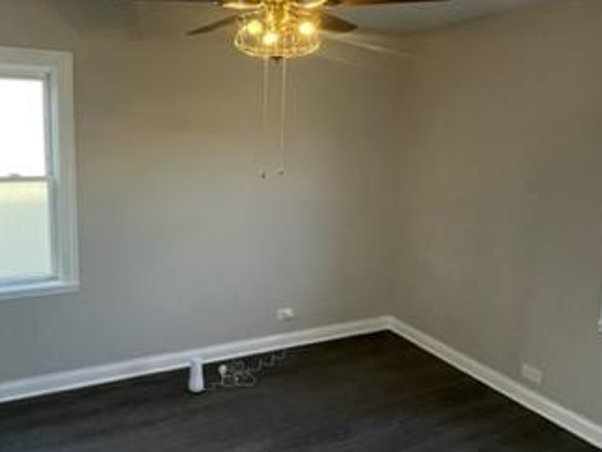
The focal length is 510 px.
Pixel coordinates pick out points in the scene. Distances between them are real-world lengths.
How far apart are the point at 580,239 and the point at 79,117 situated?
2973 millimetres

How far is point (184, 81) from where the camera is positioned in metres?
3.20

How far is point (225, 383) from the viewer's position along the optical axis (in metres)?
3.43

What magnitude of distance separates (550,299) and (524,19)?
5.54 feet

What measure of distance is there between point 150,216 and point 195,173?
1.37ft

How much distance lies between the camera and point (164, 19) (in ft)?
9.97

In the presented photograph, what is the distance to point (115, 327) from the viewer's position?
10.8 feet

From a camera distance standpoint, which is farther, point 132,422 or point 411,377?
point 411,377

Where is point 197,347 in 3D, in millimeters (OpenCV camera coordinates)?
(-759, 857, 3628)

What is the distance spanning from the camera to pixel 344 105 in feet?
12.9

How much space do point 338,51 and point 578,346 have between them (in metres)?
2.44

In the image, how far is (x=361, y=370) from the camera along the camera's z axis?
3.77 metres

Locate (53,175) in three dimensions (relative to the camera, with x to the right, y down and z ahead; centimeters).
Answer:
(-152, -31, 294)

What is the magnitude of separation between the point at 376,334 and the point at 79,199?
262 cm

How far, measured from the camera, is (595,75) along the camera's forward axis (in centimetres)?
293

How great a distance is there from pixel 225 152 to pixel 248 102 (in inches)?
15.2

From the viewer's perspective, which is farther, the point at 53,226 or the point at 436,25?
the point at 436,25

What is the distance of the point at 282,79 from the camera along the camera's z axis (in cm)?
357

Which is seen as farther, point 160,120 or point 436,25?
point 436,25

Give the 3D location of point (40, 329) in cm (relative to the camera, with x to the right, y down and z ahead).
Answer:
(-163, 64, 303)

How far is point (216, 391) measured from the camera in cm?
333
